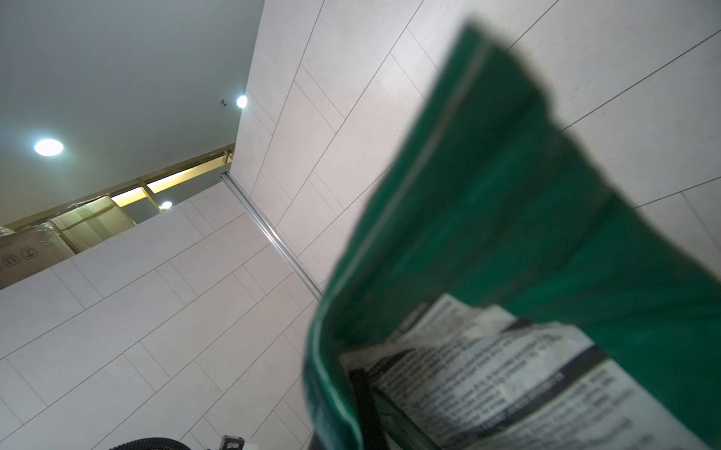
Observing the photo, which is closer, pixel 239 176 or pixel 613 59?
pixel 613 59

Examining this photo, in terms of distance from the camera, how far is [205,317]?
735 mm

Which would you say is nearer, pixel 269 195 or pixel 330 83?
pixel 330 83

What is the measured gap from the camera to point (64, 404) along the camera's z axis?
0.547 m

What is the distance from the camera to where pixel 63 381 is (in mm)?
558

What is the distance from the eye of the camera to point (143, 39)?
1020 mm

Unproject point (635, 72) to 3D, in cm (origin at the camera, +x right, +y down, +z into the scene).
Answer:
(30.5, -16.9, 26.9)

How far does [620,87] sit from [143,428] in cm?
101.8

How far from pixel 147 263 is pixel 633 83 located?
99.9 cm

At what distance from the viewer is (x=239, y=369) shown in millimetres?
730

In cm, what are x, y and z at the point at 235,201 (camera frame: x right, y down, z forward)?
(-39.8, -13.3, 89.2)

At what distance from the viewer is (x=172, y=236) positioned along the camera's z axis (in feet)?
2.504

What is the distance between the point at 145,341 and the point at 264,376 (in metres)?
0.321

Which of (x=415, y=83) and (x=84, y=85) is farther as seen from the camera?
(x=84, y=85)

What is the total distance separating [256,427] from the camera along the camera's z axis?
27.56 inches

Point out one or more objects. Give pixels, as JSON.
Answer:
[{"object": "dark green crisp bag", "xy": [546, 233]}]

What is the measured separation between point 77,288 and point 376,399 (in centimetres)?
84.8

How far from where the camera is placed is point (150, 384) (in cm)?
62.7
